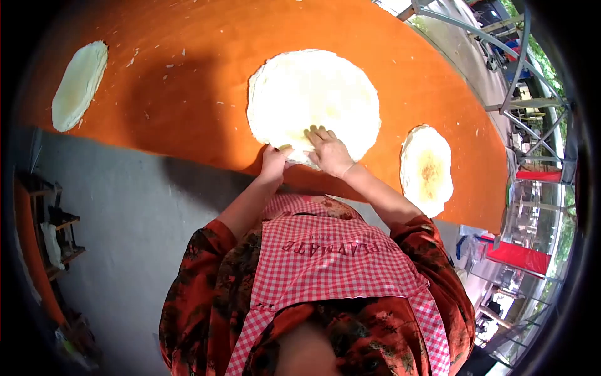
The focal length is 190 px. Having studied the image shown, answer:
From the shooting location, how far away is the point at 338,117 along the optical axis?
0.543 m

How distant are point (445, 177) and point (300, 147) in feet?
2.504

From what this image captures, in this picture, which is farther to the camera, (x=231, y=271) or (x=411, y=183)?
(x=411, y=183)

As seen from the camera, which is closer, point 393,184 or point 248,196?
point 248,196

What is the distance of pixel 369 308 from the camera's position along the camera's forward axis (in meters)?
0.164

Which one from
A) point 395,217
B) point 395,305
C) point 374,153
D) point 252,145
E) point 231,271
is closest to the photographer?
point 395,305

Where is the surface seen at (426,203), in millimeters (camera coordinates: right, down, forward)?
(557, 62, 696)

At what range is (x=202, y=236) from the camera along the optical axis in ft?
1.084

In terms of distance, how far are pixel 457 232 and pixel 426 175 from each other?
8.275 ft

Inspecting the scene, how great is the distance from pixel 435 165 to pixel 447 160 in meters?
0.121

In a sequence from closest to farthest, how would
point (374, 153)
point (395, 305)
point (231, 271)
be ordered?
point (395, 305)
point (231, 271)
point (374, 153)

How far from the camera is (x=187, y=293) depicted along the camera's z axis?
0.719ft

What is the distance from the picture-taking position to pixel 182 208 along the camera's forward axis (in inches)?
45.74

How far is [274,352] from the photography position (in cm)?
13.1

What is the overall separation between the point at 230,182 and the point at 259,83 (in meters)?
0.784

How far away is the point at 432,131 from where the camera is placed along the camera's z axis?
67.0 centimetres

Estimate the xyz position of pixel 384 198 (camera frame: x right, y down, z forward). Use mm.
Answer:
(193, 21, 395)

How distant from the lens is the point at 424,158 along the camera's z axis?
67.9cm

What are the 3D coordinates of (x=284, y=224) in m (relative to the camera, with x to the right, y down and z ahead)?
(-0.021, 0.057, 0.310)

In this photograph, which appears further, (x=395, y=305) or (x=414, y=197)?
(x=414, y=197)

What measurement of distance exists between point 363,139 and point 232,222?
44.3cm

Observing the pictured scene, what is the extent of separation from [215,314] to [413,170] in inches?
30.21

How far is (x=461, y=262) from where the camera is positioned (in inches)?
88.24
